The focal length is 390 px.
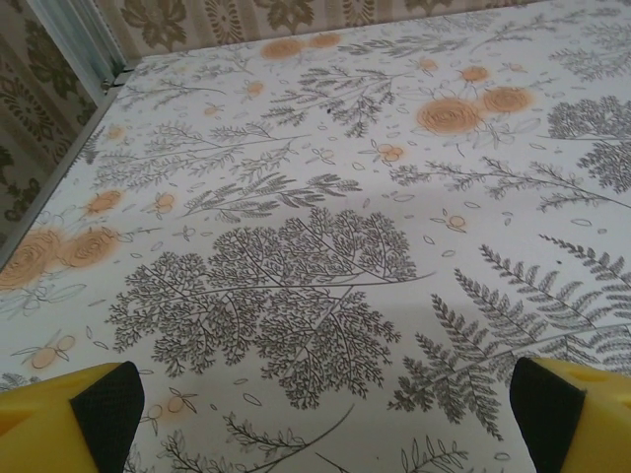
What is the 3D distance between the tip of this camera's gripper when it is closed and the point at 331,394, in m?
0.068

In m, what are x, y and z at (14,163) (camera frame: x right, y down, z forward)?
(-0.263, -0.064, 0.328)

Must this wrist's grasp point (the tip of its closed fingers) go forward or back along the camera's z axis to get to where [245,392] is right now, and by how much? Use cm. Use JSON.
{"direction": "forward", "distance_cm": 6.7}

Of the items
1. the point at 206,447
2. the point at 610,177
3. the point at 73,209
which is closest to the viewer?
the point at 206,447

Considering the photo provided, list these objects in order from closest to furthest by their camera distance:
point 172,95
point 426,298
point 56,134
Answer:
point 426,298, point 172,95, point 56,134

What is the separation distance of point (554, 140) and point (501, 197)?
6.0cm

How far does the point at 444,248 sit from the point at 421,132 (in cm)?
9.5

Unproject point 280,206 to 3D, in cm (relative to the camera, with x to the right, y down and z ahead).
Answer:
(-2.3, -1.8, 22.7)

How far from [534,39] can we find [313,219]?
0.243 metres

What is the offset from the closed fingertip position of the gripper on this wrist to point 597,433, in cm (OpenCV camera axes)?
(4.6, -0.1, -2.8)

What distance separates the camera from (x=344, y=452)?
0.464 feet

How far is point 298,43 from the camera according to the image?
14.11 inches

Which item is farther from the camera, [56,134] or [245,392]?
[56,134]

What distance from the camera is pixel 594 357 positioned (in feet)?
0.488

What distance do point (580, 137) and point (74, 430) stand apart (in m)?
0.271

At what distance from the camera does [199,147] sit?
27.8 cm

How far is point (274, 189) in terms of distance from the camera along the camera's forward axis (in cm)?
23.7

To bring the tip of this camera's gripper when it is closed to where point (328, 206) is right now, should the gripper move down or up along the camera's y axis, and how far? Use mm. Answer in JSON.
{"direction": "up", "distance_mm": 52}

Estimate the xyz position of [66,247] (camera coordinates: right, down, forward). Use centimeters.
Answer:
(-15.5, 0.7, 23.3)

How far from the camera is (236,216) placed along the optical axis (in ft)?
0.748

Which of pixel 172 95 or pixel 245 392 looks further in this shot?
pixel 172 95

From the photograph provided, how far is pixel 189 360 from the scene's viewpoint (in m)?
0.174

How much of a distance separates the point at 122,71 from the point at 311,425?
1.460 feet

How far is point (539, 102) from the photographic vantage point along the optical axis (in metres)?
0.252

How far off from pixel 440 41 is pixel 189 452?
0.339m

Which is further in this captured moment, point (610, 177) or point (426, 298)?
point (610, 177)

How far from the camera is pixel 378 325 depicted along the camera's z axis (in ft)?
0.560
